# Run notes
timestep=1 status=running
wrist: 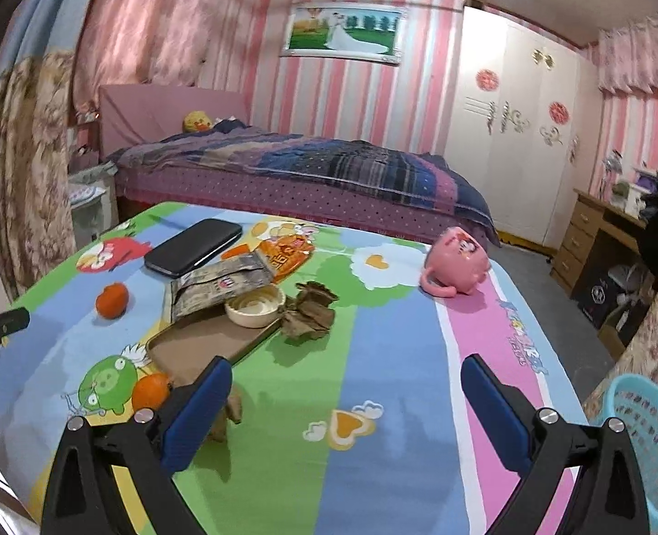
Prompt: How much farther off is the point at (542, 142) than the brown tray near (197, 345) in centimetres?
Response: 158

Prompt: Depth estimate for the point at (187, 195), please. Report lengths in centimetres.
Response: 127

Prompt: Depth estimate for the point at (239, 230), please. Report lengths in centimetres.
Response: 42

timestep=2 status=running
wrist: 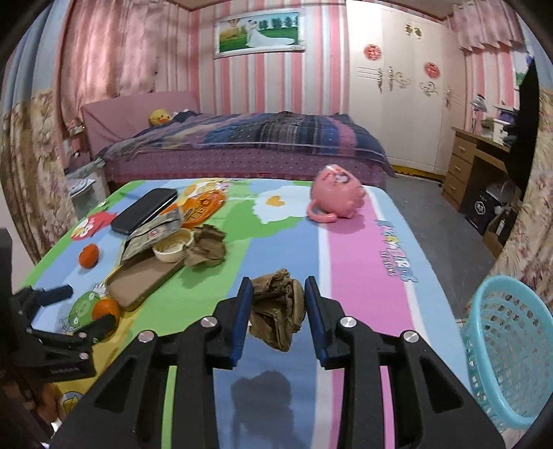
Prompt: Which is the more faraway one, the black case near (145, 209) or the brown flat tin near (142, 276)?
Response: black case

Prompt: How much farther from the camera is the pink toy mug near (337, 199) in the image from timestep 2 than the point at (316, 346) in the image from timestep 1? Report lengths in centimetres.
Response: 7

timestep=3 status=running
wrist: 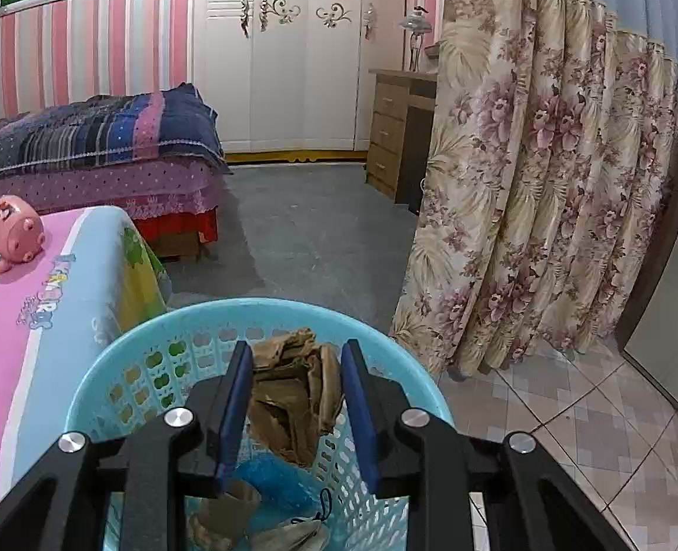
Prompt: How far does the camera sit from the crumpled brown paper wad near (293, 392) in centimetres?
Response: 12

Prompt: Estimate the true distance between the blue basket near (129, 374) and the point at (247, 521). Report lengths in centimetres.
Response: 20

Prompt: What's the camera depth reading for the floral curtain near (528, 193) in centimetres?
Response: 62

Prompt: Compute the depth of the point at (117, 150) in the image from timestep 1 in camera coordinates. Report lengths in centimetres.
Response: 136

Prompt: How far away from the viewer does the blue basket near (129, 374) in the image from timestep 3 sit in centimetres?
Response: 24

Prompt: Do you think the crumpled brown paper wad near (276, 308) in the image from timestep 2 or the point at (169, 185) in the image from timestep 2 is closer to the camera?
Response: crumpled brown paper wad near (276, 308) in the image from timestep 2

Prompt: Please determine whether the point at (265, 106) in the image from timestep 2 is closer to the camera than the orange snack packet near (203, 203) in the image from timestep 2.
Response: No

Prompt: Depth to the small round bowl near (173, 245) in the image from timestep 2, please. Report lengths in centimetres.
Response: 26

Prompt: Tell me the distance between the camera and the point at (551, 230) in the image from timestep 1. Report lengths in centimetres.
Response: 209

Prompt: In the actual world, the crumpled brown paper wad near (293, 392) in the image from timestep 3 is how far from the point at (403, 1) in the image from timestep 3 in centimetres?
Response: 305

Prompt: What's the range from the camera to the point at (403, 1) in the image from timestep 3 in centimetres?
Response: 221

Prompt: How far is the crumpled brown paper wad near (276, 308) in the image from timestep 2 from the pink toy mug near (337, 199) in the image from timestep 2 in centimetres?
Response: 24

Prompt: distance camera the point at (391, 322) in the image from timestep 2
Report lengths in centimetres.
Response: 18

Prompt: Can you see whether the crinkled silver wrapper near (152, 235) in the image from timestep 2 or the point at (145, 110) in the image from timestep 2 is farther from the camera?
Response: point at (145, 110) in the image from timestep 2

